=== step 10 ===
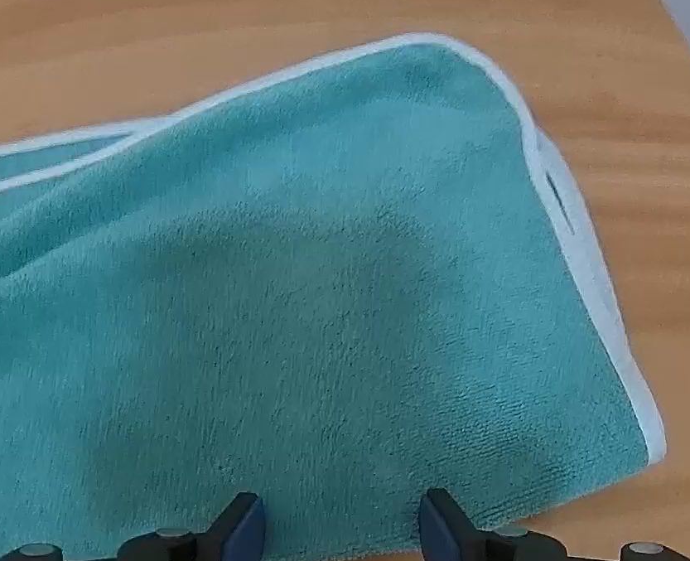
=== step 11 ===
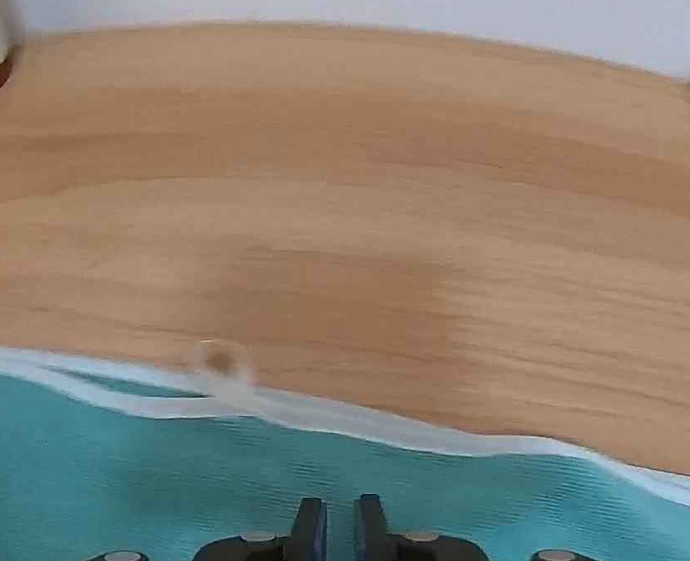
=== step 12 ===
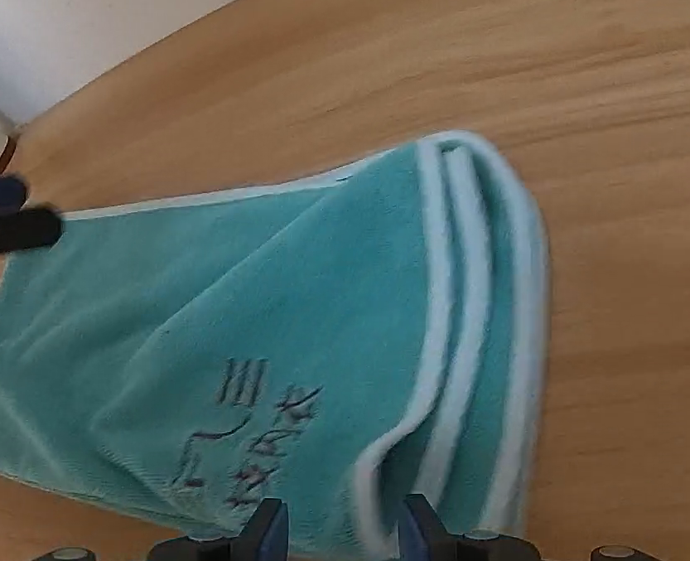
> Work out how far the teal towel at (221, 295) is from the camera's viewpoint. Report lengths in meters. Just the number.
0.266
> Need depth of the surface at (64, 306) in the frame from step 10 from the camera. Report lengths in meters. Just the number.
0.184
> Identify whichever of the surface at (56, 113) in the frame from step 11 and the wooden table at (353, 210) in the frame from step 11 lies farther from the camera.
surface at (56, 113) in the frame from step 11
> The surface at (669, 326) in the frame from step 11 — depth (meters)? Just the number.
0.204
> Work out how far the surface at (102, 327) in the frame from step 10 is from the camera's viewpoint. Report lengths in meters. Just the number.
0.182
